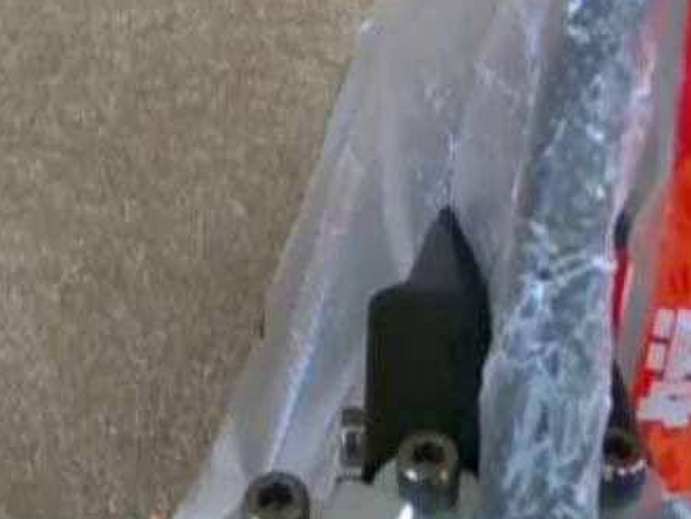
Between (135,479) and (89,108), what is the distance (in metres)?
0.137

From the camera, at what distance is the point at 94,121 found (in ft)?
1.230

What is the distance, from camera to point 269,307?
0.371m

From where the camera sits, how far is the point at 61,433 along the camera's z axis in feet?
1.078

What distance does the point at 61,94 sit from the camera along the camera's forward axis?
37.4 centimetres

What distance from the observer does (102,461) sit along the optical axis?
330 millimetres

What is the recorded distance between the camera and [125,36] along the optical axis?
0.393m

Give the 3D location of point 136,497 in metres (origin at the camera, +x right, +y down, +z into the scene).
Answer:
(-0.088, 0.076, 0.329)

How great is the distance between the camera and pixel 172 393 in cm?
34.7

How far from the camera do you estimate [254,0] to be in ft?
1.388

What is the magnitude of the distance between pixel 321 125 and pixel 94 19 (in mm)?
120

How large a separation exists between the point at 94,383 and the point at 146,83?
11.8cm

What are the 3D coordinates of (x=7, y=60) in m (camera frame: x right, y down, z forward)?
(-0.159, -0.071, 0.371)

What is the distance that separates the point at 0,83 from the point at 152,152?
0.236 ft

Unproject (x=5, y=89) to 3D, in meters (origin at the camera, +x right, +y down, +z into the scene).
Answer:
(-0.158, -0.059, 0.367)

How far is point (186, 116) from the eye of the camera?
0.390m
